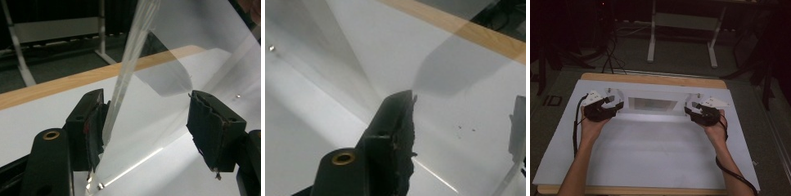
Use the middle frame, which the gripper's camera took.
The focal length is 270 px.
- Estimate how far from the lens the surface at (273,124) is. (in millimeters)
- 280mm
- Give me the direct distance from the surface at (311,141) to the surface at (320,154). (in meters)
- 0.018m
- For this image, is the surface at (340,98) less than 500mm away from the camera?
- yes
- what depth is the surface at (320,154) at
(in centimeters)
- 24.7cm
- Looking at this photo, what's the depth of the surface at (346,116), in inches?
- 11.0in
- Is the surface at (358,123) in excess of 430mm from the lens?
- no
